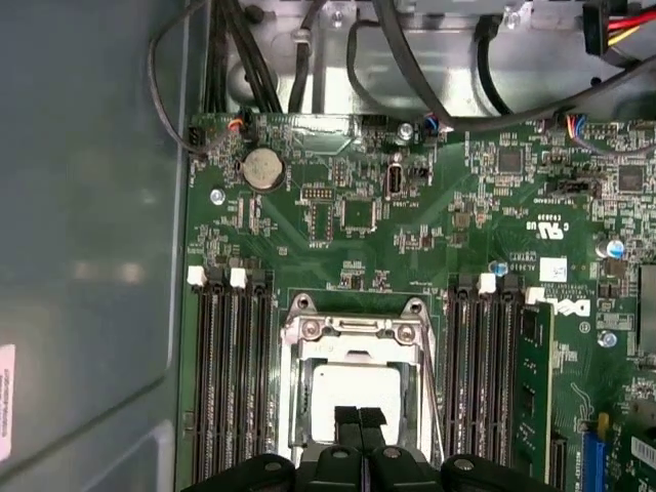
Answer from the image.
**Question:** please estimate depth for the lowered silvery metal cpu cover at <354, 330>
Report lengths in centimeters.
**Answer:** I'd estimate 19.7 cm.

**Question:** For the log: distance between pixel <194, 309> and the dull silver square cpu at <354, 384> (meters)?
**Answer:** 0.089 m

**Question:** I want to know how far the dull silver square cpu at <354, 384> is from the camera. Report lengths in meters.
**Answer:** Roughly 0.194 m from the viewpoint.

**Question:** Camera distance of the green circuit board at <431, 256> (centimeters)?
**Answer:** It's roughly 20.1 cm from the lens.

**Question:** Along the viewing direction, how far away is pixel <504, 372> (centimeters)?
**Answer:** About 19.4 cm.

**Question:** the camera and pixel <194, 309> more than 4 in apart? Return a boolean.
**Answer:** True

